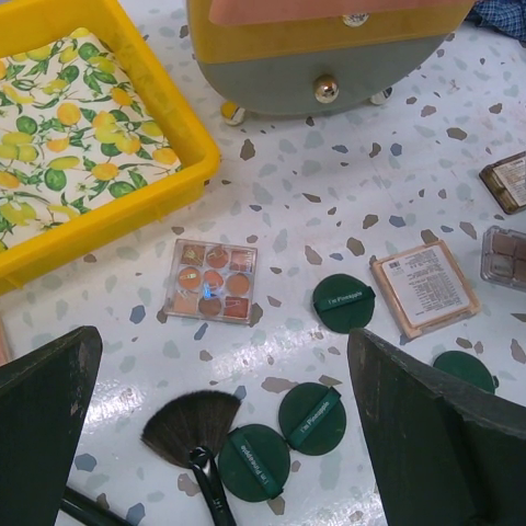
Operator: Sorting by position in the frame with the lowest in the image listed first, which of the round green disc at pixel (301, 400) or the palette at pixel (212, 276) comes first?
Robot: the round green disc
Operator: To place a cup beside the palette on the side away from the round green disc, should it go left or right of the palette in the image?
Robot: left
Operator: Which appears later when sweeping across the photo from left to right, the palette or the round green disc?
Robot: the round green disc
